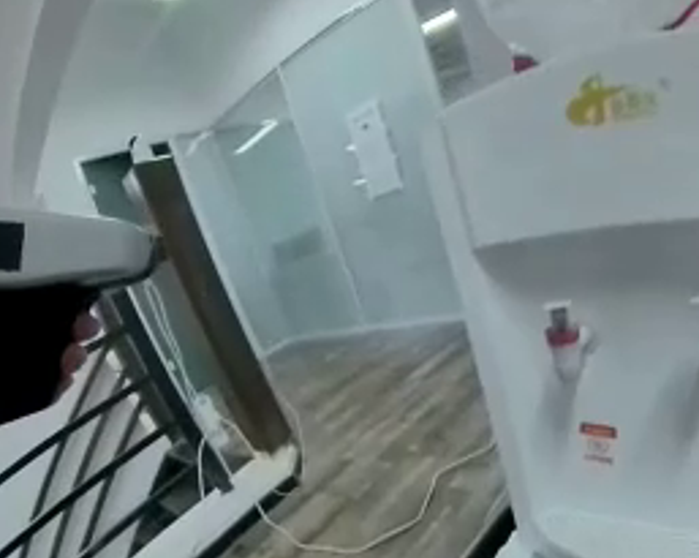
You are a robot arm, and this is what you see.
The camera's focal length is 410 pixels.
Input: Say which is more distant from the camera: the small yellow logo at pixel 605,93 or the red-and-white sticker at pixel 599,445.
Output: the red-and-white sticker
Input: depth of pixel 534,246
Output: 0.30 m
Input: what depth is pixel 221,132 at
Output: 4.44 m
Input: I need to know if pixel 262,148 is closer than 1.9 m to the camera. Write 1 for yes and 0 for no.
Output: 0
